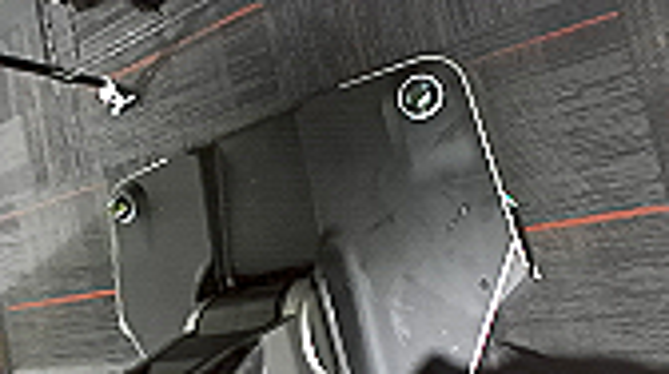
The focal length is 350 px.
From the look of it, the spot at (300, 316) is 39.9 centimetres from the camera.
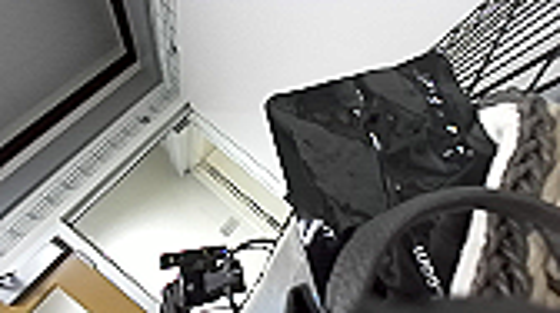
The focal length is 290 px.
From the look of it, the spot at (238, 98) is 125.3 centimetres from the camera.
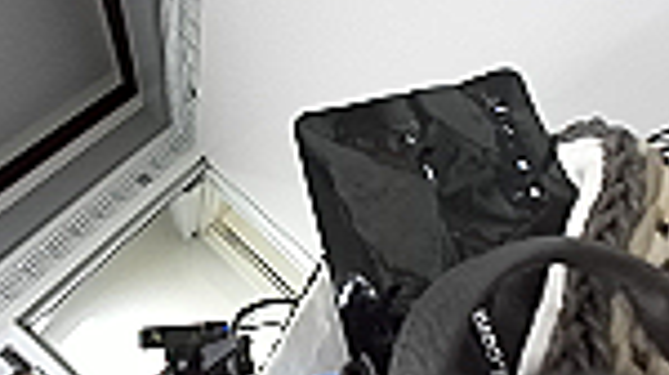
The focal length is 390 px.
From the look of it, the spot at (412, 78) is 67.2 centimetres from the camera.
